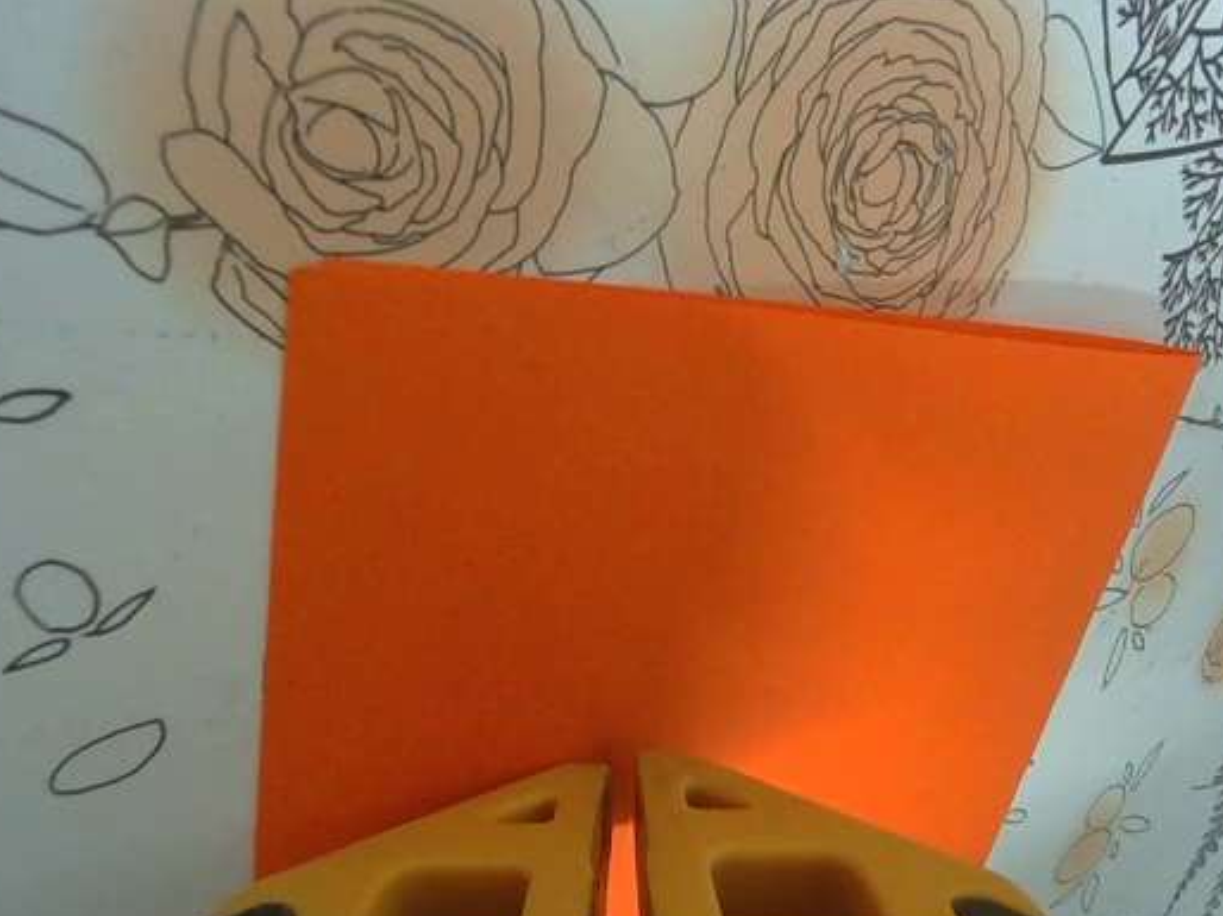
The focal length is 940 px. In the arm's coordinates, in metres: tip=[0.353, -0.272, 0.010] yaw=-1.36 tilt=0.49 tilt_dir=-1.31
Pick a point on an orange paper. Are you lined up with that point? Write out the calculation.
Orange paper: at (793, 546)
Spot straight below the gripper: (615, 794)
Error right in the picture ~ 0.019 m
Error up in the picture ~ 0.025 m
Picture right, in the arm's axes = (cos(yaw), sin(yaw)) = (cos(-1.36), sin(-1.36)) = (0.209, -0.978)
Picture up, in the arm's axes = (-sin(yaw), cos(yaw)) = (0.978, 0.209)
Move = error right * picture right + error up * picture up = 0.019 * (0.209, -0.978) + 0.025 * (0.978, 0.209) = (0.028, -0.013) m
Target = tip + move = (0.353, -0.272) + (0.028, -0.013) = (0.381, -0.285) m
Distance to move = sqrt(0.028**2 + (-0.013)**2) = 0.031 m
Lined up (within 0.02 m)? 0.031 >= 0.02, so no
